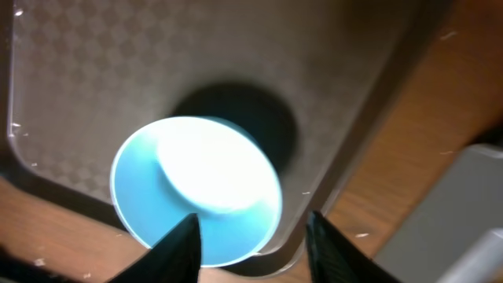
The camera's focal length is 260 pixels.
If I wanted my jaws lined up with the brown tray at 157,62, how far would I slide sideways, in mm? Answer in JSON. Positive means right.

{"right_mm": -71}

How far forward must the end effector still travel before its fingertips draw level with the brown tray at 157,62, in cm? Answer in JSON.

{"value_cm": 13.0}

